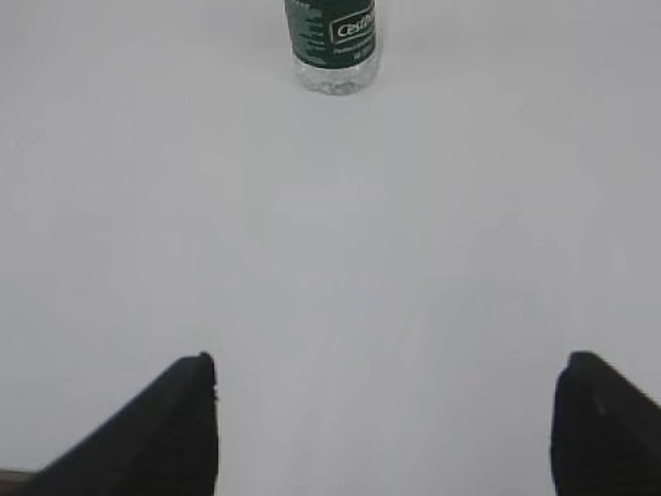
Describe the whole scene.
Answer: A plain white tabletop fills most of the view. A clear bottle with a dark green label is partly visible at the top edge. Two dark gripper fingers reach in from the bottom corners.
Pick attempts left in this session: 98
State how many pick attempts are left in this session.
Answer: There are 98 pick attempts left.
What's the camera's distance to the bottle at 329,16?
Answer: Approx. 44.4 cm
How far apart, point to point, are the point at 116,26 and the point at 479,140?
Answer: Approx. 30.0 cm
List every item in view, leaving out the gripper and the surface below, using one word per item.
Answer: Bottle
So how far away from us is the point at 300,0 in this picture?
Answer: Approx. 44.3 cm
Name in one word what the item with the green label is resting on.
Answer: Table
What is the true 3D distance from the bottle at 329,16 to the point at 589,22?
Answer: Approx. 21.6 cm
